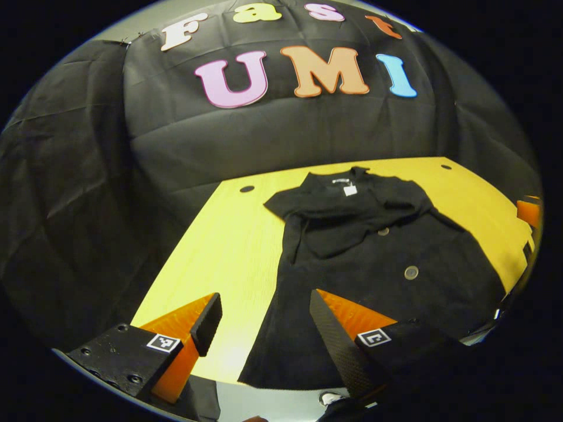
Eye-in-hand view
Between pixel (104, 190) and pixel (366, 99), which is at greater depth?
Pixel (366, 99).
i need the depth for pixel (322, 108)
Round it.
60 centimeters.
Given 120 centimeters, is pixel (204, 166) nearer the camera than that? (yes/no)
Yes.
closer one? pixel (146, 331) / pixel (262, 135)
Pixel (146, 331).
Judge whether pixel (360, 214) lies more than 20 centimeters away from the camera. (yes/no)
Yes.
How far does pixel (146, 331) sit from pixel (104, 190)? Round it.
63 centimeters.
How far apart are pixel (262, 135) and pixel (322, 108) in real space, point to point? Round it.
27 centimeters.
